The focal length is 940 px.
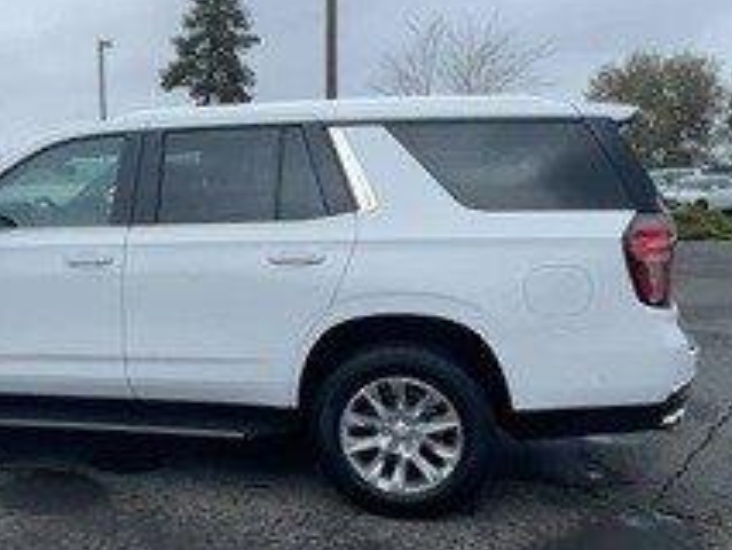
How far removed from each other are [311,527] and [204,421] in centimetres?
78

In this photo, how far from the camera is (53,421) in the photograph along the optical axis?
4.79m

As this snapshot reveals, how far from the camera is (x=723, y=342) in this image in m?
10.3

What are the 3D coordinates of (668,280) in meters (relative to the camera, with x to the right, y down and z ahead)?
(1.31, 0.04, 4.54)

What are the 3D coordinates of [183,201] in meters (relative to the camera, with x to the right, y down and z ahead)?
(-0.94, -0.37, 4.70)

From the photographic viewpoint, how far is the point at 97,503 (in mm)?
4600

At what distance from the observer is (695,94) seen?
66794 mm

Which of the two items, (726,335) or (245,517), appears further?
(726,335)

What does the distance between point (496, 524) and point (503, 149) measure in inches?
69.4

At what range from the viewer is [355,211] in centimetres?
455

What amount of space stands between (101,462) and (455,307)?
228 cm

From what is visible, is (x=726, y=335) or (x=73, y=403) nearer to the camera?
(x=73, y=403)

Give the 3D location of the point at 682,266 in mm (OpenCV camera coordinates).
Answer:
(6094, -106, 20187)

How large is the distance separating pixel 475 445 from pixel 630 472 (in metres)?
1.43

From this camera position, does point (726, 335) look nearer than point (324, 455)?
No

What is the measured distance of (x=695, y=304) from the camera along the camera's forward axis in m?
13.7

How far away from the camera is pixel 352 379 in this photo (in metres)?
4.50

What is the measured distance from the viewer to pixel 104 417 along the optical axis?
15.6 feet

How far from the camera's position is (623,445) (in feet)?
19.7

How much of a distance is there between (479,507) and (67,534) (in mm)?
2034

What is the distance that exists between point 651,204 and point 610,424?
3.33 feet
